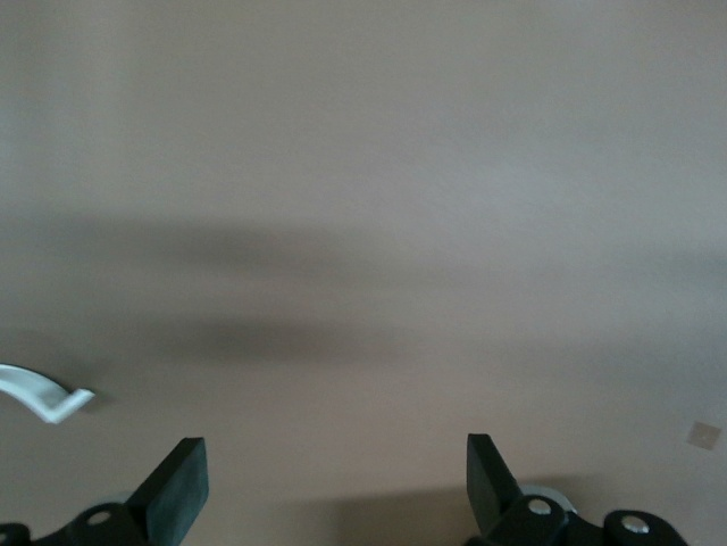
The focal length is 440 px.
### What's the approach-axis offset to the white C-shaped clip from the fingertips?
0.191 m in the pointing direction.

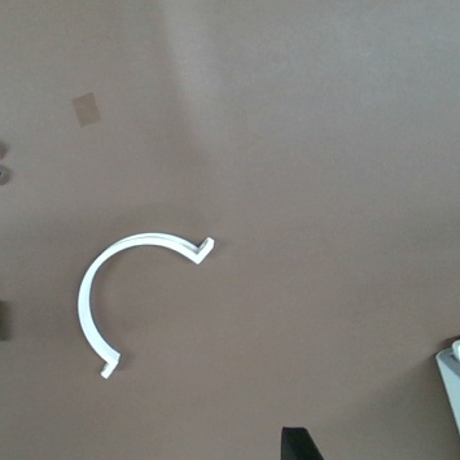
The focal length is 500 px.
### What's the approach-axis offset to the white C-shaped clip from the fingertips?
0.383 m in the pointing direction.

